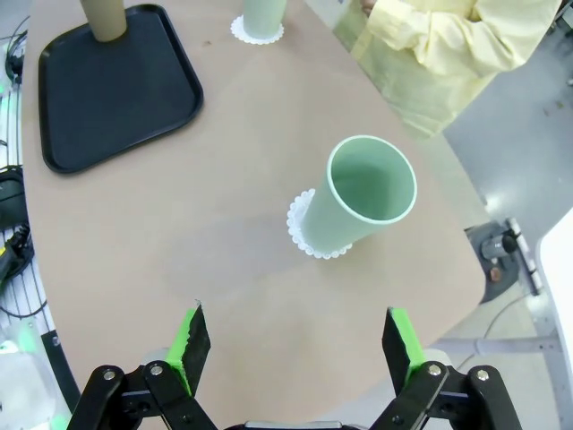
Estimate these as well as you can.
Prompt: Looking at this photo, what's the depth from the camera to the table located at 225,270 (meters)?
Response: 0.390 m

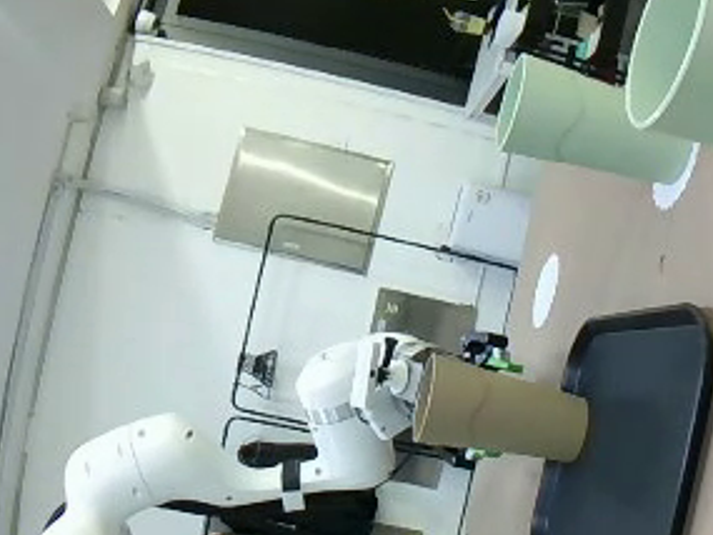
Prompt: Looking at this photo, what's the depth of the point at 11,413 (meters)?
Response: 4.186 m

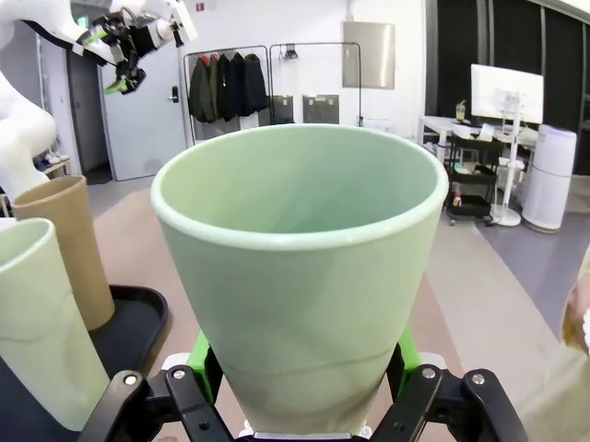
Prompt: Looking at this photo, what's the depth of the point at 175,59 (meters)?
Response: 3.436 m

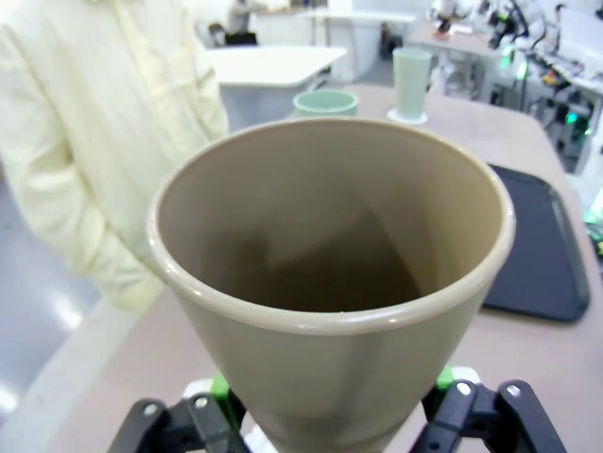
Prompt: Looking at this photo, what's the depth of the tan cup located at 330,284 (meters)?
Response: 0.145 m

